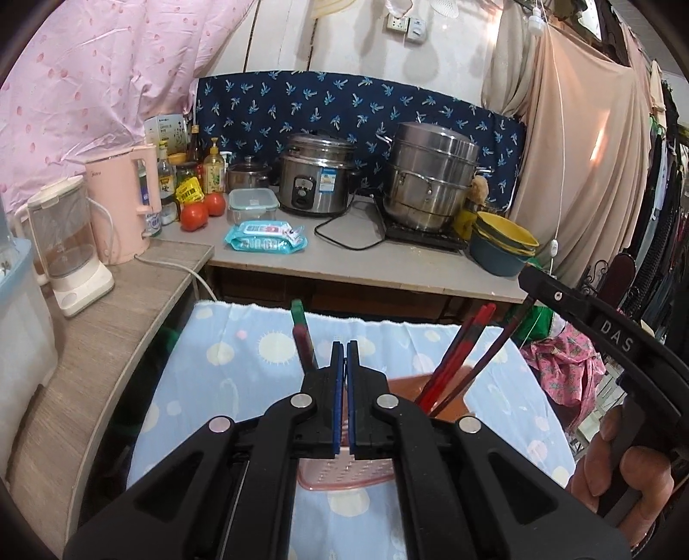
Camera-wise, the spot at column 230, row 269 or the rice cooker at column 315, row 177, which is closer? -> The spot at column 230, row 269.
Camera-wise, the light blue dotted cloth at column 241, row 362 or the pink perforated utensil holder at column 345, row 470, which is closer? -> The pink perforated utensil holder.
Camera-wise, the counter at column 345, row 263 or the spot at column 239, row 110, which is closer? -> The counter at column 345, row 263.
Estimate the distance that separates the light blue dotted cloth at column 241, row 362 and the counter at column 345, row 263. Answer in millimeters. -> 354 millimeters.
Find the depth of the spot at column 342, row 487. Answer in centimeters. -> 23.8 centimeters.
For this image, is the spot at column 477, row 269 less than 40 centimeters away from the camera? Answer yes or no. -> No.
